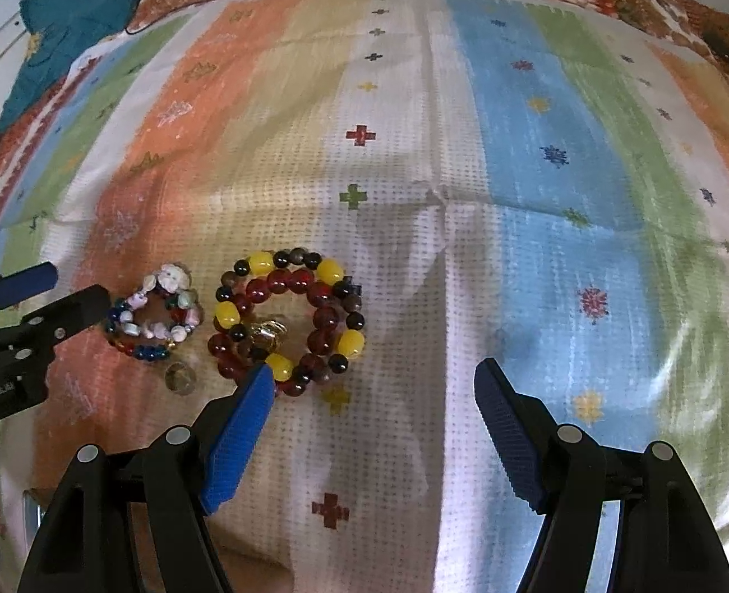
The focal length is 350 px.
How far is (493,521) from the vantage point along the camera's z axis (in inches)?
5.28

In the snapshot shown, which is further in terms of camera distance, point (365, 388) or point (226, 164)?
point (226, 164)

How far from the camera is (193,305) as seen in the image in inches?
7.32

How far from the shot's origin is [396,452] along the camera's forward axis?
0.150 metres

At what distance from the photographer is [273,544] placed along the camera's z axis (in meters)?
0.141

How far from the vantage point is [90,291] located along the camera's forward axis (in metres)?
0.127

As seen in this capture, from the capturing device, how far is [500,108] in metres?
0.225

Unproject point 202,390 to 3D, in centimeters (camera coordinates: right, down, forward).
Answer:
(-9.1, 5.3, 17.3)

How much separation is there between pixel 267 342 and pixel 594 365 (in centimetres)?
17.8

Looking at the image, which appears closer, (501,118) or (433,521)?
(433,521)

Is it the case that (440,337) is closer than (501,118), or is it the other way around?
(440,337)

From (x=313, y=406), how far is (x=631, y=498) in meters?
0.143

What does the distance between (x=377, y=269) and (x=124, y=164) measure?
0.852 feet

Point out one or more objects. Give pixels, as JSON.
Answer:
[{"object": "gold ring", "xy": [268, 333]}, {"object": "small clear ring", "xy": [180, 377]}]

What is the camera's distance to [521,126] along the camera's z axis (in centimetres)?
21.8

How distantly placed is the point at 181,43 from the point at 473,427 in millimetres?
521

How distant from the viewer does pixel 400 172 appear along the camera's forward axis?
8.06 inches

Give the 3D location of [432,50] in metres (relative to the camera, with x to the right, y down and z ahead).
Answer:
(0.061, -0.230, 0.260)
